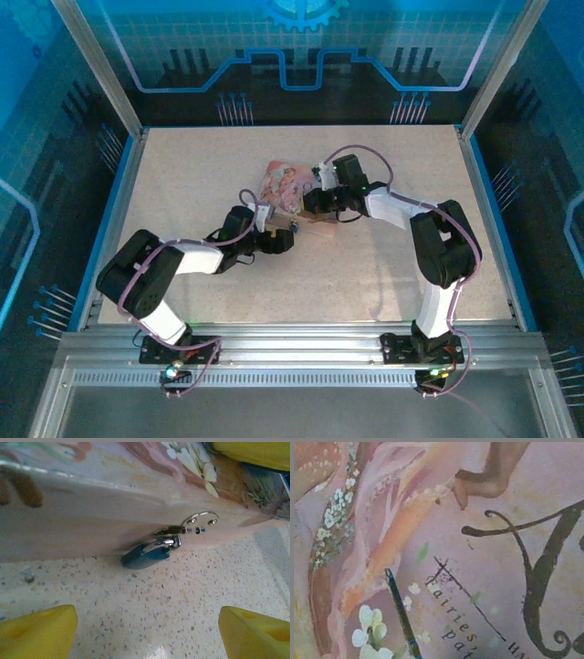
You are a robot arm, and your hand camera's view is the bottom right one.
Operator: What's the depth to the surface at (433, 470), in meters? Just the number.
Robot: 0.106
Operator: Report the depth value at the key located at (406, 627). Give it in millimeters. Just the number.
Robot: 105
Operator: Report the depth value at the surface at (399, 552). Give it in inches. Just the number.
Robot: 4.3
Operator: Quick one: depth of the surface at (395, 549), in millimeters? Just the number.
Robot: 110
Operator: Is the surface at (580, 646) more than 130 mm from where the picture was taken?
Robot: No
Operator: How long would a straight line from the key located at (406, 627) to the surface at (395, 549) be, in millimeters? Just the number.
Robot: 20
